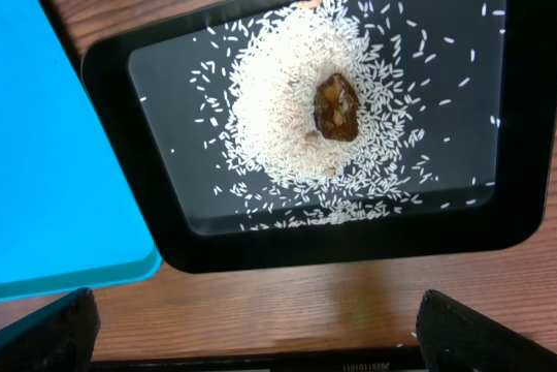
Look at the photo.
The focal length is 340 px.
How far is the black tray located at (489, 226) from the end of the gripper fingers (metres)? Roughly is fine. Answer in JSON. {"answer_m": 0.22}
